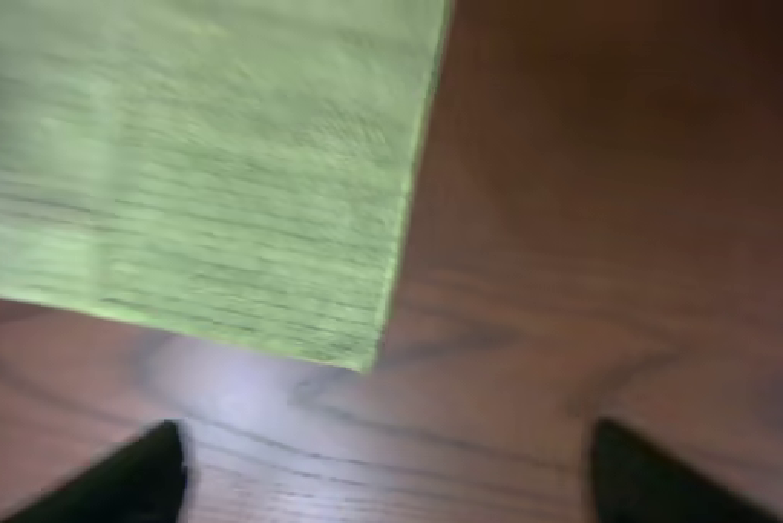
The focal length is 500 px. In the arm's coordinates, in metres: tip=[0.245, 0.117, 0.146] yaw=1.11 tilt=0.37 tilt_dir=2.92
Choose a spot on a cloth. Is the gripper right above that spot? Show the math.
Cloth: at (158, 146)
Spot straight below the gripper: (409, 322)
Offset right in the picture ≈ -0.127 m
Offset up in the picture ≈ 0.087 m
Picture right, in the arm's axes = (cos(yaw), sin(yaw)) = (cos(1.11), sin(1.11)) = (0.445, 0.896)
Picture up, in the arm's axes = (-sin(yaw), cos(yaw)) = (-0.896, 0.445)
Move = offset right × picture right + offset up × picture up = -0.127 × (0.445, 0.896) + 0.087 × (-0.896, 0.445) = (-0.134, -0.075) m
New position = tip + move = (0.245, 0.117) + (-0.134, -0.075) = (0.111, 0.042) m
Length of the move = √((-0.134)² + (-0.075)²) = 0.154 m
Lined up (within 0.02 m)? 0.154 ≥ 0.02, so no
